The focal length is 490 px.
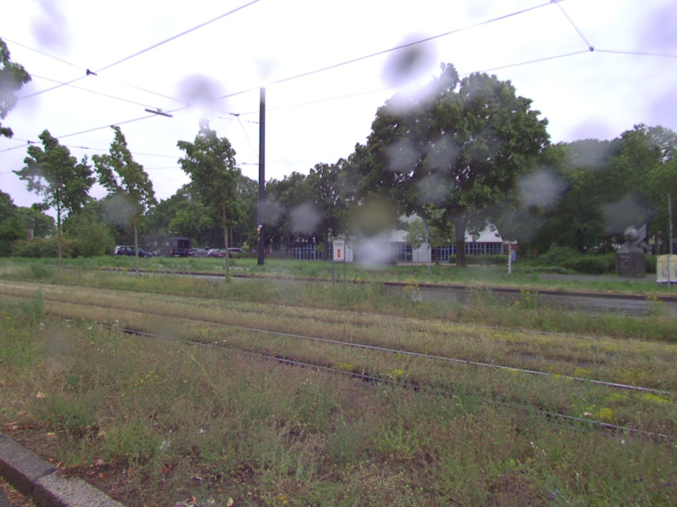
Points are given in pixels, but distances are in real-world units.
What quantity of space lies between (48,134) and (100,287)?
10641 millimetres

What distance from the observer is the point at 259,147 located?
30401 millimetres

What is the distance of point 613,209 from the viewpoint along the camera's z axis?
162 feet

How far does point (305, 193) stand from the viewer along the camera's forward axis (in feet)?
143

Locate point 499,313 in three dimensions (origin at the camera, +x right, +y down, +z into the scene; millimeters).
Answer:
(3154, 1157, 10091)

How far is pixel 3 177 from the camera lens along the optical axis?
6893 millimetres

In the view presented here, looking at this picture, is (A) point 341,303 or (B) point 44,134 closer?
(A) point 341,303

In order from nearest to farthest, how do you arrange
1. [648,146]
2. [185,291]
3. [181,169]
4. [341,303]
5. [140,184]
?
1. [341,303]
2. [185,291]
3. [181,169]
4. [140,184]
5. [648,146]

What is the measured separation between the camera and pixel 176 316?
10.3 meters

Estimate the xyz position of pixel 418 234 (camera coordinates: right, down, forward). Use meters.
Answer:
(11.88, -2.91, 75.30)

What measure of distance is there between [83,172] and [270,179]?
29961 millimetres

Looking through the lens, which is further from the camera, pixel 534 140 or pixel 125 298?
pixel 534 140

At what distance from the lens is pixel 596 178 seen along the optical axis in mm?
48958

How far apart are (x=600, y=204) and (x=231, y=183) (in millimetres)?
41916

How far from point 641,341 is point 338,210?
37.4 metres

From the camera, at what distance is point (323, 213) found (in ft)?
146

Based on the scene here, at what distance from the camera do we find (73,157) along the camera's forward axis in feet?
74.8

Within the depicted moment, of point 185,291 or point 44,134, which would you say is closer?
point 185,291

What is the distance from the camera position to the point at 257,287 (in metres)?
14.1

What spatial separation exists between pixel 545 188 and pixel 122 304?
24608 mm

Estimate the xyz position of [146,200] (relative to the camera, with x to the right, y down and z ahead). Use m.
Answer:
(-8.25, -2.21, 20.16)

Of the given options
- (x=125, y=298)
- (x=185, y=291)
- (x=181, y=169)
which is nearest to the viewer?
(x=125, y=298)

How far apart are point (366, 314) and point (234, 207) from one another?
8499 mm
